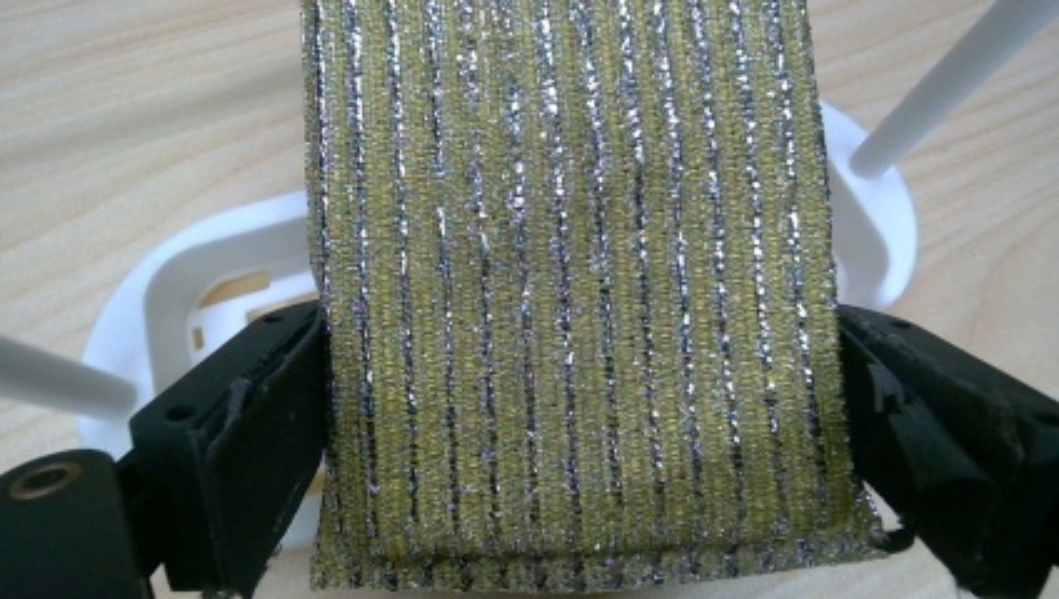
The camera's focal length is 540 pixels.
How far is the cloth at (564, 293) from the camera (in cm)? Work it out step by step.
Real size: about 7.6 cm
Opposite edges: (324, 297), (833, 290)
Size in the image = sqrt((833 - 324)^2 + (297 - 290)^2) = 509 px
Depth = focal length * real size / size in the image = 540 * 7.6 / 509 = 8.1 cm
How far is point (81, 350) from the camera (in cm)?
12.3
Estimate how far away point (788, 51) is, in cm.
8.3
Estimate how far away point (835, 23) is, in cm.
16.6
